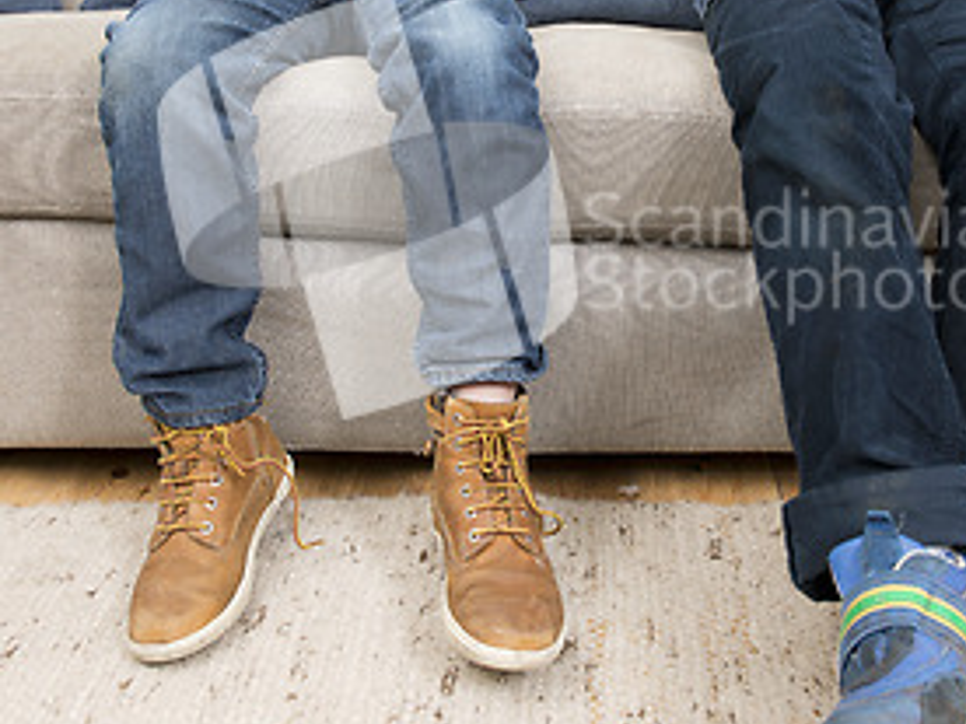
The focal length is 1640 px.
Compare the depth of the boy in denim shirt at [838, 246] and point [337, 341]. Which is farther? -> Point [337, 341]
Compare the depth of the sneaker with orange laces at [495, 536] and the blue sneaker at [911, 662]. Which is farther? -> The sneaker with orange laces
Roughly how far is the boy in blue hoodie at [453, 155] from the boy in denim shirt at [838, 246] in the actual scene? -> 1.2 feet
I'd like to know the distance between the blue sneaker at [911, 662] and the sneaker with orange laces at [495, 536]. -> 1.3 feet
